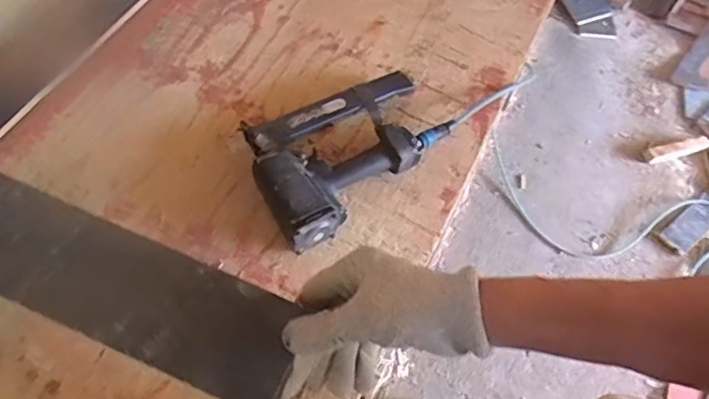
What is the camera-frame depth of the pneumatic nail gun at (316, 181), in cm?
87.5
